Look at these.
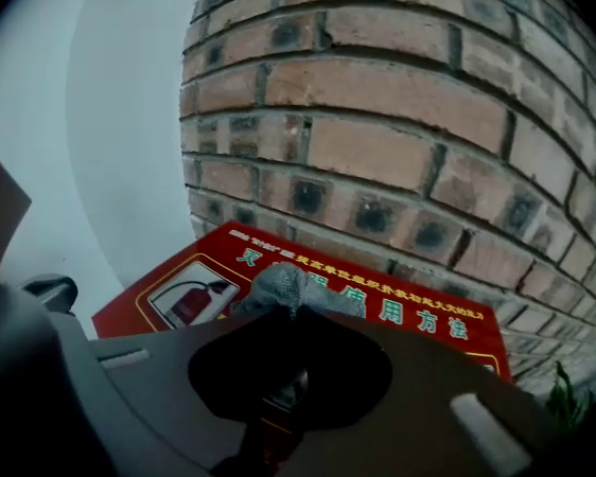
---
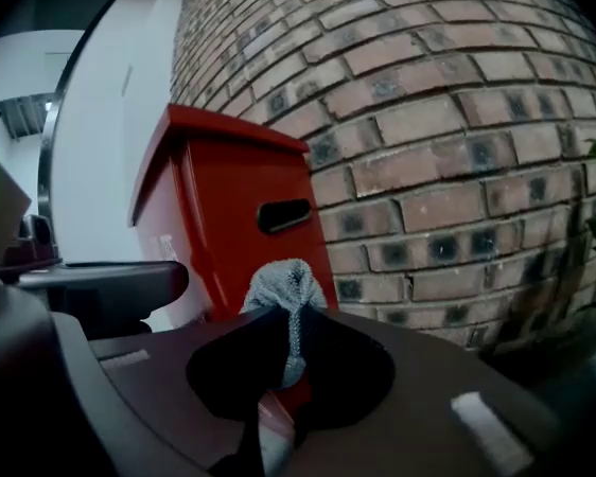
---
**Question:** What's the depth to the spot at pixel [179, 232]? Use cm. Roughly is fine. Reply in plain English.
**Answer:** 10 centimeters or so.

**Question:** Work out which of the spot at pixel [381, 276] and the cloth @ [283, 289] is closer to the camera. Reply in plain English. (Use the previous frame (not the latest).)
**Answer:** The cloth @ [283, 289] is closer to the camera.

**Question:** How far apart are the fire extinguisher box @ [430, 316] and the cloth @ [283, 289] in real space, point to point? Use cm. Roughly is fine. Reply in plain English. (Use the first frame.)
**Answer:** It comes to 14 centimeters.

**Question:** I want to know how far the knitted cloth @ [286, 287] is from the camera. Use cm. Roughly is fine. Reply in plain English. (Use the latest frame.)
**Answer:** Its depth is about 11 centimeters.

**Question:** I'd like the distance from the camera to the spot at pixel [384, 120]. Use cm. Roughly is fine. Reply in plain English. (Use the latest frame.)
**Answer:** Its depth is about 17 centimeters.

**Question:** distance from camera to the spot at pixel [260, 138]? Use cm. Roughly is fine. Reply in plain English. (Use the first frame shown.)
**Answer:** It's roughly 16 centimeters from the lens.

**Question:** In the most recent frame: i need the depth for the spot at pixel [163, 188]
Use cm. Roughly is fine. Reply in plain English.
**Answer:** The camera is 10 centimeters from the spot at pixel [163, 188].

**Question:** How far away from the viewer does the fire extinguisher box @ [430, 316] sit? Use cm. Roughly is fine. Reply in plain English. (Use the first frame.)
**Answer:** Depth: 12 centimeters.

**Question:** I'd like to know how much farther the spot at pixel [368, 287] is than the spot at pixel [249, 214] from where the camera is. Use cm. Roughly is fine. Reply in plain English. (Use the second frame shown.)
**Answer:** Depth difference is 13 centimeters.

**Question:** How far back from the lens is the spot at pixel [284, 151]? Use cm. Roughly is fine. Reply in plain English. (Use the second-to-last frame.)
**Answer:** 15 centimeters or so.

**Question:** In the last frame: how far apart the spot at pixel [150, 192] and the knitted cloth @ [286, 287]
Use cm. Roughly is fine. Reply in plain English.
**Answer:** 17 centimeters

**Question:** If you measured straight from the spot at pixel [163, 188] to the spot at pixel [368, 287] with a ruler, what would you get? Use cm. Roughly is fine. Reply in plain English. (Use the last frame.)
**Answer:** They're about 30 centimeters apart.

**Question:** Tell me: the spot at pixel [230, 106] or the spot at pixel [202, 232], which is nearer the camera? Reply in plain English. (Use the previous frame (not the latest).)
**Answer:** Pretty sure it's the spot at pixel [230, 106].

